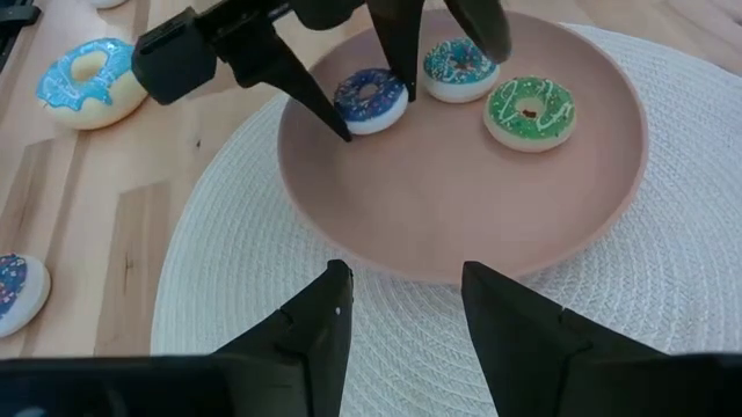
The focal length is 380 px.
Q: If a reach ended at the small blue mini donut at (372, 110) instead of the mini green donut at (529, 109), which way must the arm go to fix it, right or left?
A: right
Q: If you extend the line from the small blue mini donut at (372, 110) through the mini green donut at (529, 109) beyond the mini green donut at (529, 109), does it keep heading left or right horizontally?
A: right
